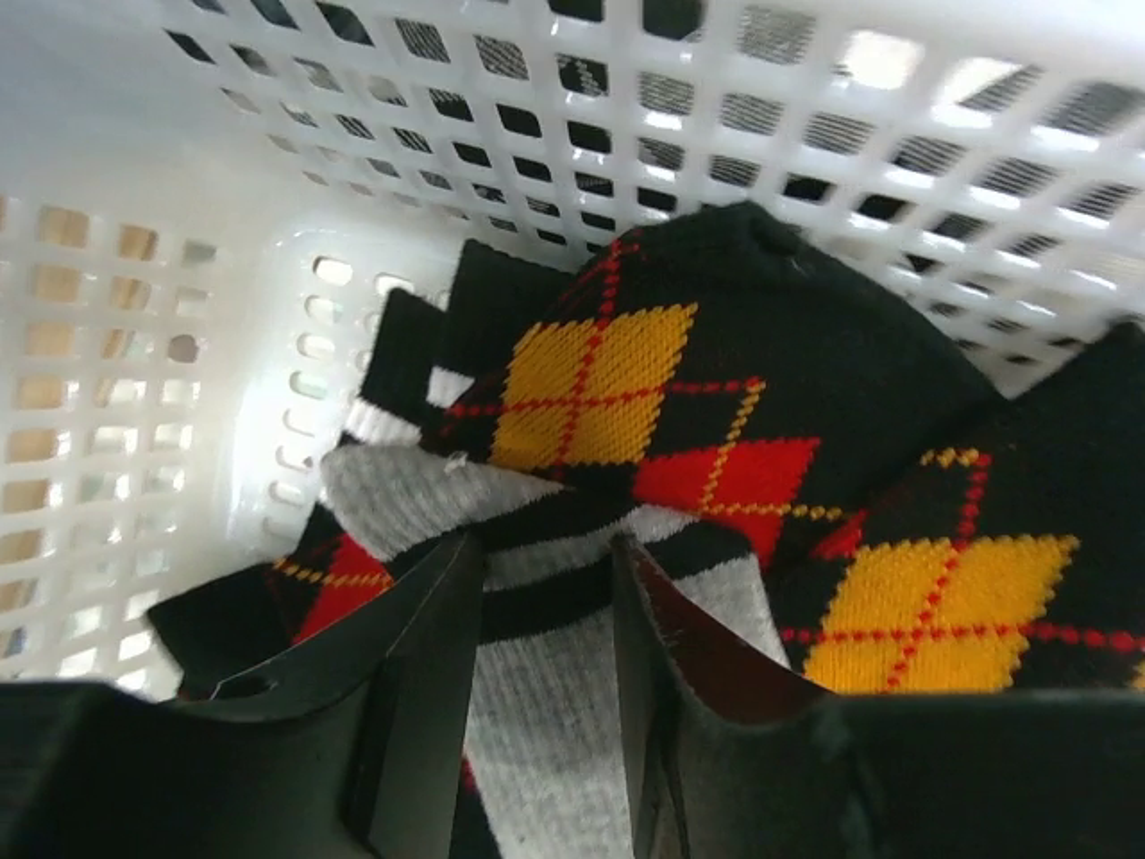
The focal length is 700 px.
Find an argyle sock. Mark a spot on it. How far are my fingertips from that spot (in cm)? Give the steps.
Where the fingertips would meet: pixel (545, 550), depth ≈ 14.8 cm
Argyle sock: pixel (725, 376), depth ≈ 12.6 cm
Ahead = object depth - fingertip depth = 12.6 - 14.8 = -2.2 cm
Right of the fingertips ≈ 3.4 cm
Down from the fingertips ≈ -3.5 cm
Straight-line distance = sqrt(ahead^2 + right^2 + down^2) = sqrt((-2.2)^2 + 3.4^2 + (-3.5)^2) = 5.4 cm
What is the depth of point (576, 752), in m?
0.14
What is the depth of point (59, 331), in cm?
13.9
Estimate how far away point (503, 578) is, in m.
0.14
